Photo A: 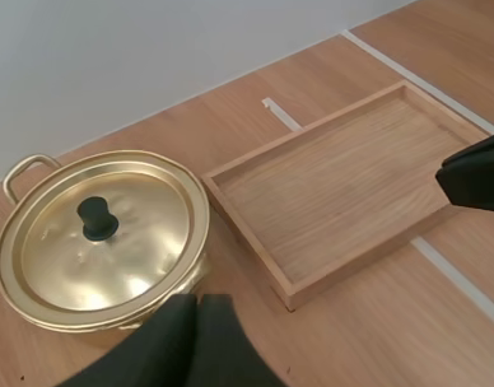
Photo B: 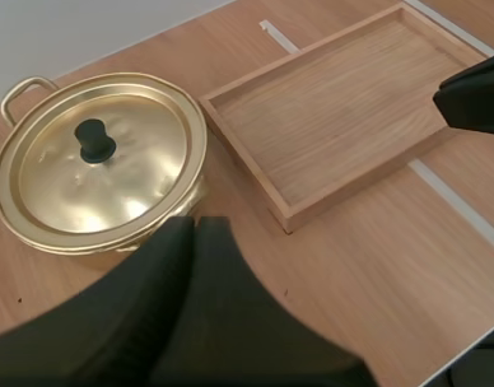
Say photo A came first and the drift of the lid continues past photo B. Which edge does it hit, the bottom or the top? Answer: The top
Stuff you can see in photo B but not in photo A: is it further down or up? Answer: Down
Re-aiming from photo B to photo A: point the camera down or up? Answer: Up
